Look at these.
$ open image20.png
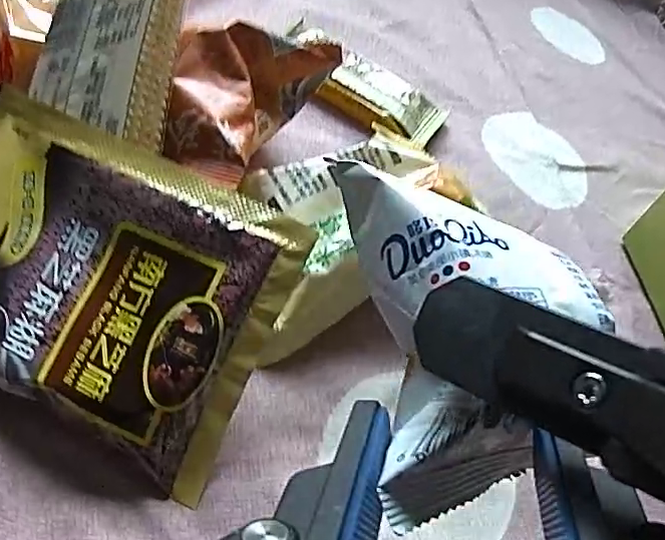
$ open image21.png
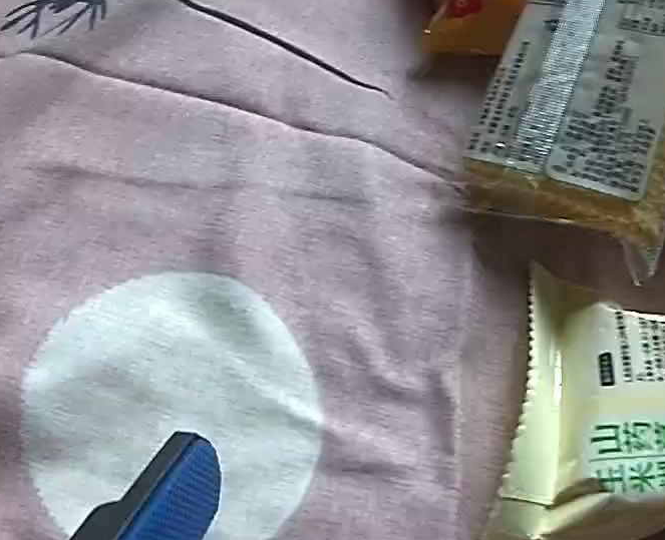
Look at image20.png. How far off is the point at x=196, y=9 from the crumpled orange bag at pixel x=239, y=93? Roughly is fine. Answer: The real-world distance between the crumpled orange bag at pixel x=239, y=93 and the point at x=196, y=9 is approximately 12 cm.
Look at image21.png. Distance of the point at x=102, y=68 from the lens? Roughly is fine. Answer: Measured from the camera, the point at x=102, y=68 is 17 cm away.
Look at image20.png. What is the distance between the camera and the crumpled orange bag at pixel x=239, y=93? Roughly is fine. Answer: The crumpled orange bag at pixel x=239, y=93 is at a depth of 21 cm.
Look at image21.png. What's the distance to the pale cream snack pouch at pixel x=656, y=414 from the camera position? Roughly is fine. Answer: Along the camera's viewing axis, the pale cream snack pouch at pixel x=656, y=414 is 12 cm out.
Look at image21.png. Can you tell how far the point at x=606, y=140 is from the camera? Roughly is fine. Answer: Relative to the camera, the point at x=606, y=140 sits at a depth of 14 cm.
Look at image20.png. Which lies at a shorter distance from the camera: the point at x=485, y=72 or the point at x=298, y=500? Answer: Of the point at x=298, y=500 and the point at x=485, y=72, the one nearer the lens is the point at x=298, y=500.
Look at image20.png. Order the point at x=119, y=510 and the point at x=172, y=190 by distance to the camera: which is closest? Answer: Weighing the point at x=119, y=510 against the point at x=172, y=190 for camera distance, the nearer is the point at x=119, y=510.
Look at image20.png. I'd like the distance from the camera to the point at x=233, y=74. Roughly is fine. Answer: The distance from the camera to the point at x=233, y=74 is 21 cm.
